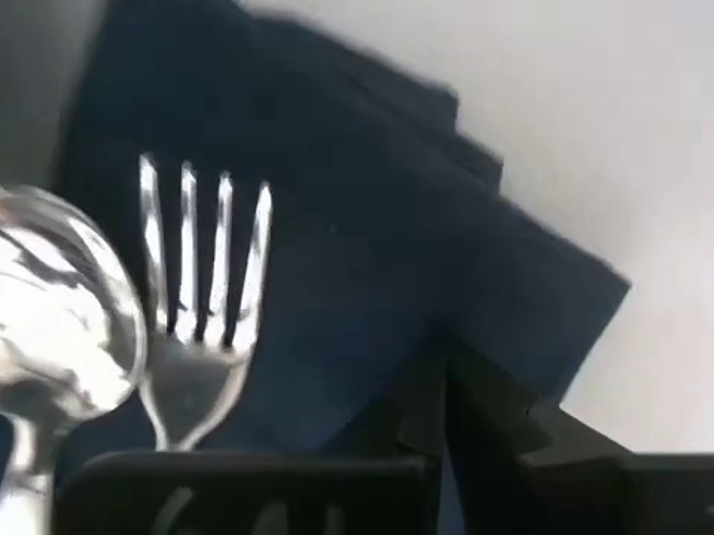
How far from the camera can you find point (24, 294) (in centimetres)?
10.3

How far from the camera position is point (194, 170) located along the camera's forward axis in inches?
4.15

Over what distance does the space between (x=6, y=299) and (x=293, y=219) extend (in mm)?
60

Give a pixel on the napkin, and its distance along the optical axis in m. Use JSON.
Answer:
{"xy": [365, 268], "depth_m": 0.112}

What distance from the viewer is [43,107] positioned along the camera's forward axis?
102mm

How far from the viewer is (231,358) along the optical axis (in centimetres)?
11.6

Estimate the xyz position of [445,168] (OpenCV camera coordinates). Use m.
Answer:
(0.020, -0.022, 0.107)

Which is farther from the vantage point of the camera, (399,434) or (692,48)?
(692,48)

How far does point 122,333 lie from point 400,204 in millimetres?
66

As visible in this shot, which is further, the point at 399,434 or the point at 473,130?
the point at 473,130

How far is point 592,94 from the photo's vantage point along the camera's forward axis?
103 millimetres

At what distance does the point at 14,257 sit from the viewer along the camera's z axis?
0.333 ft

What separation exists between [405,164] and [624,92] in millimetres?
51

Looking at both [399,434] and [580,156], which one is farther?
[580,156]

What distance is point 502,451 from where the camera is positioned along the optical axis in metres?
0.062

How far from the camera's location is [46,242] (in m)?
0.101

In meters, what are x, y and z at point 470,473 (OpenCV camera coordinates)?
(0.019, 0.034, 0.078)
